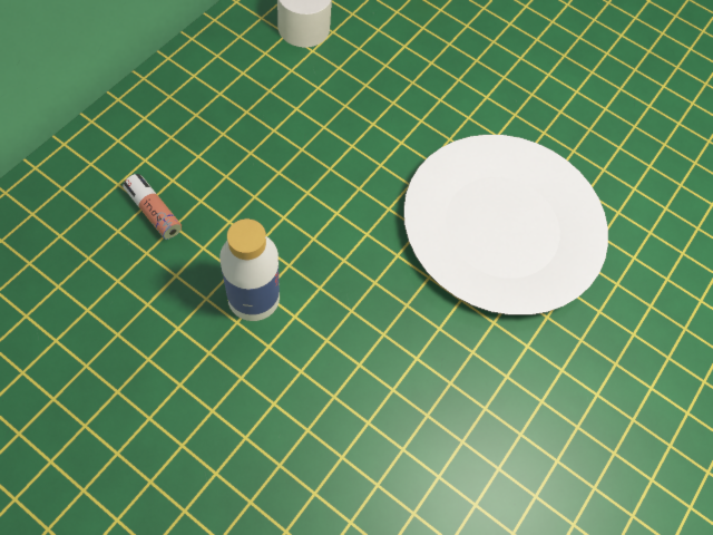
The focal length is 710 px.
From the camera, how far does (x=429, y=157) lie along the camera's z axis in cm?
73.2

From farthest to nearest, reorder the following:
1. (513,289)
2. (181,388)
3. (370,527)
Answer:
(513,289), (181,388), (370,527)

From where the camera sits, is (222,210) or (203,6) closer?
(222,210)

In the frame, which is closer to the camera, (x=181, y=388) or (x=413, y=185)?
(x=181, y=388)

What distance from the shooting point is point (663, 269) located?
0.717 meters

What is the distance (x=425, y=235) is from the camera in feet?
2.285

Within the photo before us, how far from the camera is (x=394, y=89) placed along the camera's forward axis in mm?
791

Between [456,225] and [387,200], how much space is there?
0.245ft

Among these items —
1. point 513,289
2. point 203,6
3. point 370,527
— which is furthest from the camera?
point 203,6

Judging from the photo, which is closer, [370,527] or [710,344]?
[370,527]

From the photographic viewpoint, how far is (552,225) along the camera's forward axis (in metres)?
0.724

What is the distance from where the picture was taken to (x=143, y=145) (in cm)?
73.2

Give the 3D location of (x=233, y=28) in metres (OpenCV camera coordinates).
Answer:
(-0.140, -0.272, 0.811)

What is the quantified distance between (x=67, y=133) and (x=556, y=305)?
519 mm

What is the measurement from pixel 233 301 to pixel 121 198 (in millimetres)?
172

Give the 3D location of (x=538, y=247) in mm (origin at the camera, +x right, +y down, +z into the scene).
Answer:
(182, -19, 712)

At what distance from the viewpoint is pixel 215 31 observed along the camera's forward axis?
80.7cm

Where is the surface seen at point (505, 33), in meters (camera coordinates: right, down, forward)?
(0.176, -0.276, 0.841)

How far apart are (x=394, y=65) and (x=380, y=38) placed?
0.138 ft

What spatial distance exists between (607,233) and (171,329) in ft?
1.420

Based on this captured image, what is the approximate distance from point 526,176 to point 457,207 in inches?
3.35

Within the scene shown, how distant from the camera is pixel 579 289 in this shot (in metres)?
0.680

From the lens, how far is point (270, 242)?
59.0 centimetres
